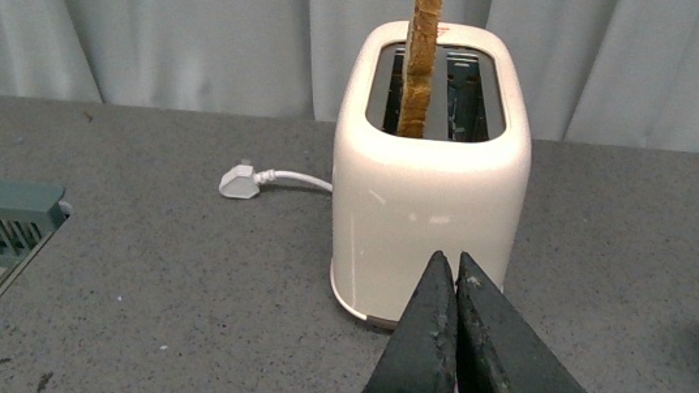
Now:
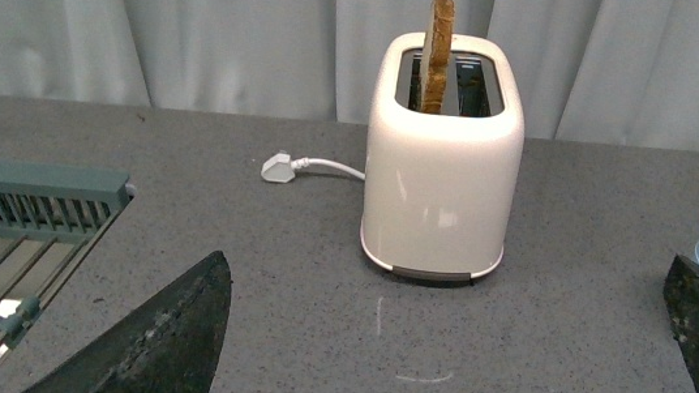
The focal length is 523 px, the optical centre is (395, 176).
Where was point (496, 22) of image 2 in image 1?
[496, 12]
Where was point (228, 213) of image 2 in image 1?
[177, 239]
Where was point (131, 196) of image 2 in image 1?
[66, 215]
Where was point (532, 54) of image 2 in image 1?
[540, 44]
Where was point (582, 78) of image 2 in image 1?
[597, 73]
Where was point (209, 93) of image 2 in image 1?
[168, 87]
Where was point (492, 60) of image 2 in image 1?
[491, 58]
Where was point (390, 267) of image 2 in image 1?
[364, 316]
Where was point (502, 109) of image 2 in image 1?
[503, 127]
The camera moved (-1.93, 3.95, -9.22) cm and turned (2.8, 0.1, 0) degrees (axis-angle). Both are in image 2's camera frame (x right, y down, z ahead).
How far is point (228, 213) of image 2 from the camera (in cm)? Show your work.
Match in image 1: (177, 239)
Lens distortion: small
Corrected for the turn = (177, 239) rotated by (-2.8, -0.1, 0) degrees = (174, 265)
Disparity in x = 174 − 228 = -54 px
Pixels from centre = 174 − 395 = -221 px
Depth = (focal length × move right − pixels from centre × move ahead) / disparity = (523 × (-1.93) − (-221) × (-9.22)) / (-54) = (-1009.39 − 2037.62) / (-54) = -3047.01 / (-54) = 56.4 cm
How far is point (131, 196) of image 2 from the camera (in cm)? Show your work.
Match in image 1: (66, 215)
Lens distortion: small
Corrected for the turn = (66, 215) rotated by (-2.8, -0.1, 0) degrees = (63, 241)
Disparity in x = 63 − 131 = -68 px
Pixels from centre = 63 − 395 = -332 px
Depth = (focal length × move right − pixels from centre × move ahead) / disparity = (523 × (-1.93) − (-332) × (-9.22)) / (-68) = (-1009.39 − 3061.04) / (-68) = -4070.43 / (-68) = 59.9 cm
